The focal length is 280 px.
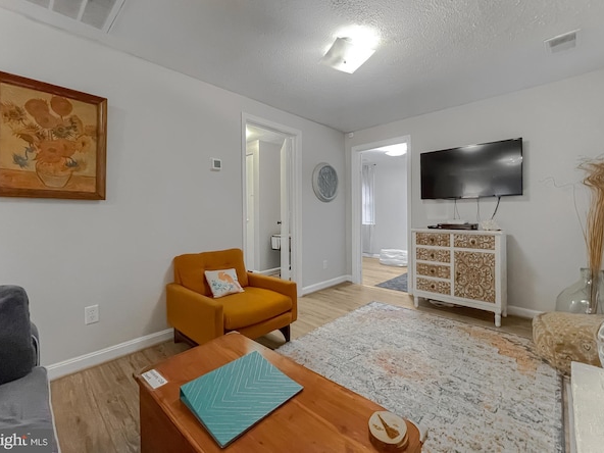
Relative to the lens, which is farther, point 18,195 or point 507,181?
point 507,181

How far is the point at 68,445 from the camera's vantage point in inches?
52.9

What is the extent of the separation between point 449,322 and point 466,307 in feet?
2.21

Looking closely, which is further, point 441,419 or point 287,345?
point 287,345

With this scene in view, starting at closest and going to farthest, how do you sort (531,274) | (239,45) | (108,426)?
(108,426)
(239,45)
(531,274)

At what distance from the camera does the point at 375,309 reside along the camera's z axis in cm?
317

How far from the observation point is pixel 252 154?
4.80 meters

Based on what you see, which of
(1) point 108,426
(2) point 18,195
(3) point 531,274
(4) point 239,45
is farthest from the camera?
(3) point 531,274

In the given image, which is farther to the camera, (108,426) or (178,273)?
(178,273)

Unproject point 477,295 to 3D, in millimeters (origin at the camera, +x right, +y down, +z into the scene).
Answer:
(1803, 704, 2813)

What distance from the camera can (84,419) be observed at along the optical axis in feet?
4.98

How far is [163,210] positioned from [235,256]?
76 centimetres

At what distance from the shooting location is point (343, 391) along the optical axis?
1.10 metres

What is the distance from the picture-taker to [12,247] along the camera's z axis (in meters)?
1.77

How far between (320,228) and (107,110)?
2737mm

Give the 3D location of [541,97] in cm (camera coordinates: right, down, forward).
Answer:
(241, -130, 276)

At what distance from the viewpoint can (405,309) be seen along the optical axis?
316 cm

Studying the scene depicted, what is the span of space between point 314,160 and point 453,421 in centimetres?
321

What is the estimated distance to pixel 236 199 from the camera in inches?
116

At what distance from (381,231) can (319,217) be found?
347 cm

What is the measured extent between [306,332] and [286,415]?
5.54 ft

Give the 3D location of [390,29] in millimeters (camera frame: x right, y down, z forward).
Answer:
(608, -1355, 1894)

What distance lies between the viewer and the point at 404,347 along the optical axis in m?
2.28
